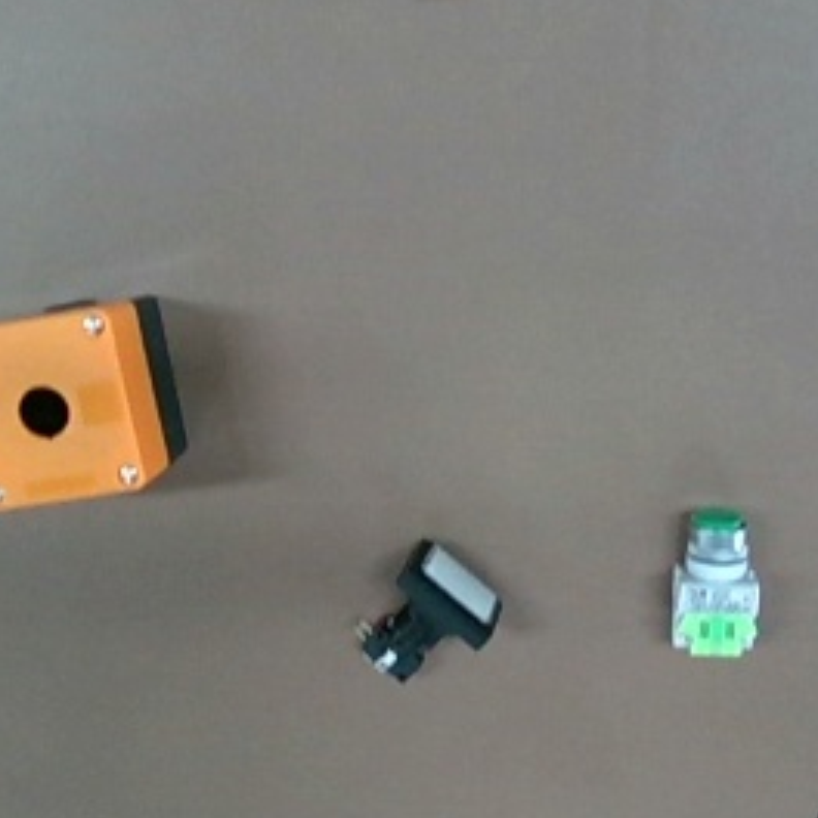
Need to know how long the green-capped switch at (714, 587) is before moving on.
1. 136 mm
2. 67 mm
2
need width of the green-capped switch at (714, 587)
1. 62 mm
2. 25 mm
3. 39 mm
3
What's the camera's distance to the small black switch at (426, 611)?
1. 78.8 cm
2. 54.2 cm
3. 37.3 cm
2
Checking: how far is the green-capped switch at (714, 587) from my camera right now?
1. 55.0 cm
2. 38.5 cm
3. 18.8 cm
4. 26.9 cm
1
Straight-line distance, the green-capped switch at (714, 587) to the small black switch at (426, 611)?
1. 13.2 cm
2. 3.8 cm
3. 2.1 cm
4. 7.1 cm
1
